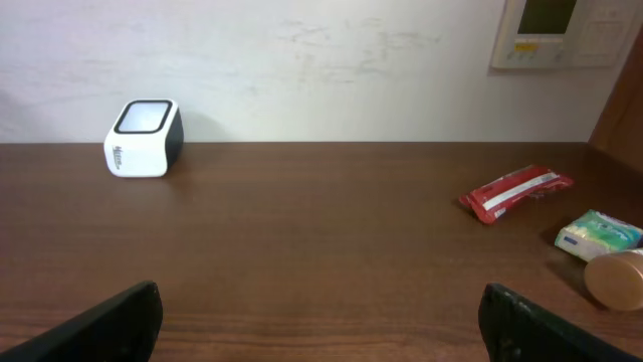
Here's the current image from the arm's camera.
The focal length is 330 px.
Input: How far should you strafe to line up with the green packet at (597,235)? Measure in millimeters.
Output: Around 292mm to the right.
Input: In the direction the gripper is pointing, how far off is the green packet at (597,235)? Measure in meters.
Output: Roughly 0.215m ahead of the tips.
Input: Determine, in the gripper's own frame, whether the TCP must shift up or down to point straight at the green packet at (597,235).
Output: You'd move down.
